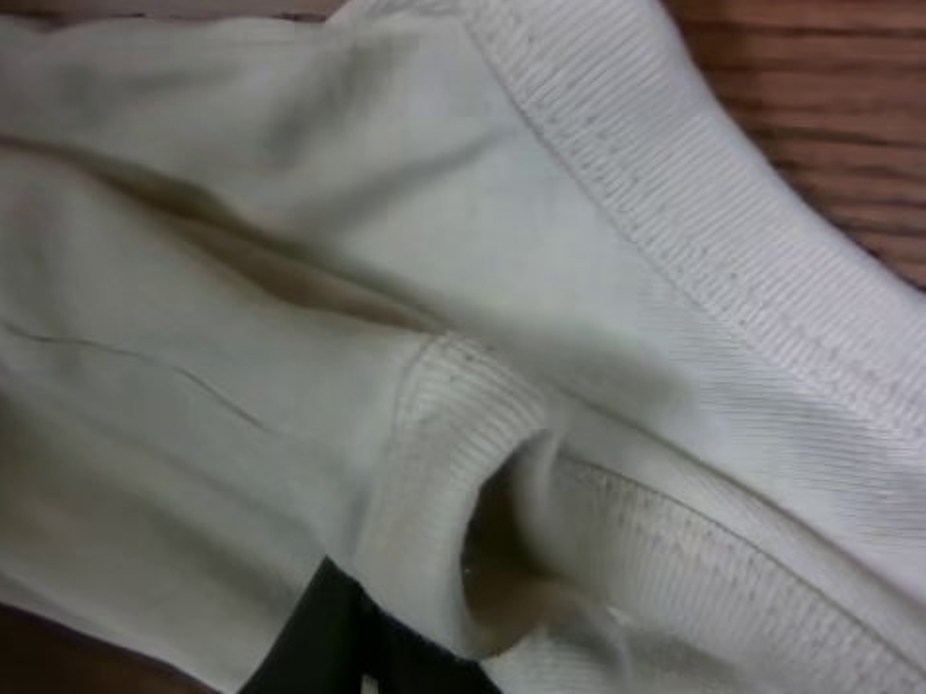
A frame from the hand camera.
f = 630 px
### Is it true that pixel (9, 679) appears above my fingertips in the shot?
no

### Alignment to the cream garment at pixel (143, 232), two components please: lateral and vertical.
left by 3.5 cm, up by 4.7 cm

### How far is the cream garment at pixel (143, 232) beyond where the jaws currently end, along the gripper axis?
1.9 cm

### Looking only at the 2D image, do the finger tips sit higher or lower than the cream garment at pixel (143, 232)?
lower

